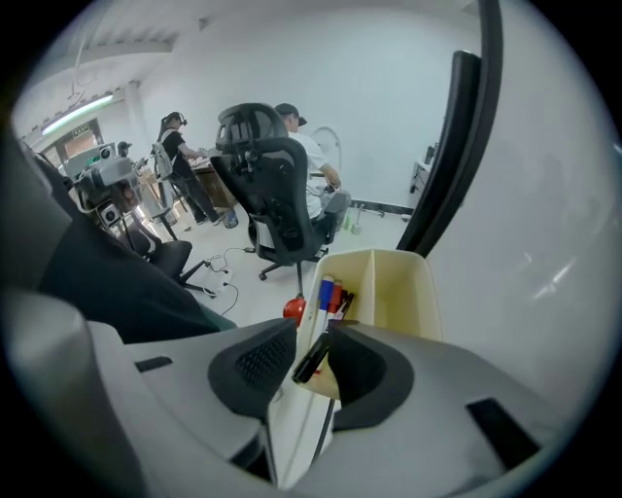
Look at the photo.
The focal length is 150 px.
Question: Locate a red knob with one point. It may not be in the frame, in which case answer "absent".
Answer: (293, 309)

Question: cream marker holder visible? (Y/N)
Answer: Y

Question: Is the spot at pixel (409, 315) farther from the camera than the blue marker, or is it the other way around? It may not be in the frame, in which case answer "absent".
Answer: the blue marker

